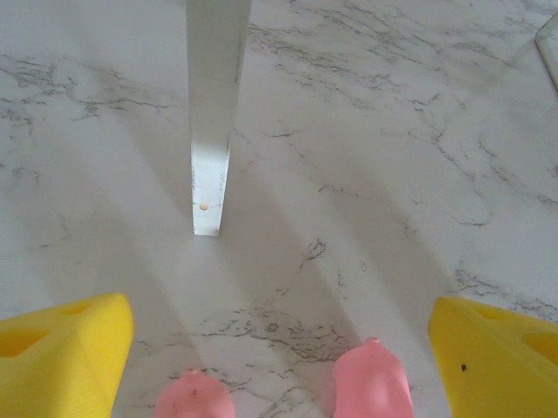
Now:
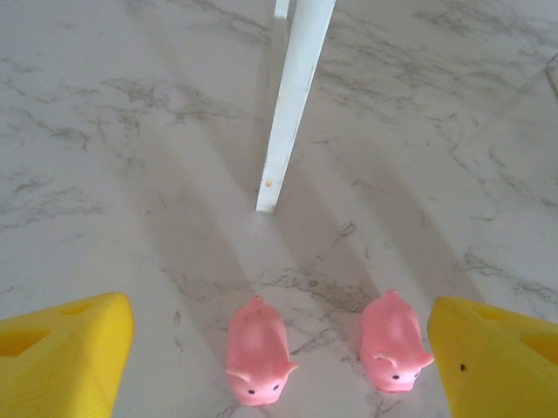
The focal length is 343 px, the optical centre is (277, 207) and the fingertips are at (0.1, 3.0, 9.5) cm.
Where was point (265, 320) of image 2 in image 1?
[202, 405]
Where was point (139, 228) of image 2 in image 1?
[29, 270]
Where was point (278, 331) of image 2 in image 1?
[222, 416]
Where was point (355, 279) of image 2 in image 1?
[325, 317]
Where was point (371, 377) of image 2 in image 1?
out of view
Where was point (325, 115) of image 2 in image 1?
[285, 100]
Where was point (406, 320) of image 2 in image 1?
[392, 379]
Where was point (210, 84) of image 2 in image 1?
[133, 62]
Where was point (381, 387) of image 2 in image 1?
out of view
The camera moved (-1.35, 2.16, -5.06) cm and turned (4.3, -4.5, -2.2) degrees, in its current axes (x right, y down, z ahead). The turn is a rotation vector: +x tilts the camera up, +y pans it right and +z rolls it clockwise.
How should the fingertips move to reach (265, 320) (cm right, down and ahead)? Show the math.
Match in image 1: (202, 405)
Lens distortion: small
With the camera's turn undone = (202, 405) rotated by (-4.3, 4.5, 2.2) degrees = (219, 435)
Parallax in y = 435 − 320 = 115 px
Pixels from centre = 435 − 207 = 228 px
Depth = (focal length × move down − pixels from centre × move ahead) / parallax = (343 × 2.16 − 228 × (-5.06)) / 115 = (740.88 − (-1153.68)) / 115 = 1894.56 / 115 = 16.5 cm
Right of the camera = (x − centre x) × depth / focal length = (265 − 277) × 16.5 / 343 = -0.6 cm
Down from the camera = (y − centre y) × depth / focal length = (320 − 207) × 16.5 / 343 = 5.4 cm
From the fingertips = (right, down, depth) − fingertips = (-0.6, 5.4, 16.5) − (0.1, 3.0, 9.5) = (-0.7, 2.4, 7.0) cm
Is that point where the fingertips would close? no
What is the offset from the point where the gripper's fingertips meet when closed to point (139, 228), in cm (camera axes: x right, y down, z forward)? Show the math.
Match in image 1: (29, 270)
Lens distortion: small
With the camera's turn undone = (29, 270) rotated by (-4.3, 4.5, 2.2) degrees = (62, 284)
Parallax in x = 62 − 139 = -77 px
Pixels from centre = 62 − 277 = -215 px
Depth = (focal length × move right − pixels from centre × move ahead) / parallax = (343 × (-1.35) − (-215) × (-5.06)) / (-77) = (-463.05 − 1087.9) / (-77) = -1550.95 / (-77) = 20.1 cm
Right of the camera = (x − centre x) × depth / focal length = (139 − 277) × 20.1 / 343 = -8.1 cm
Down from the camera = (y − centre y) × depth / focal length = (228 − 207) × 20.1 / 343 = 1.2 cm
From the fingertips = (right, down, depth) − fingertips = (-8.1, 1.2, 20.1) − (0.1, 3.0, 9.5) = (-8.2, -1.8, 10.6) cm
Is that point where the fingertips would close? no
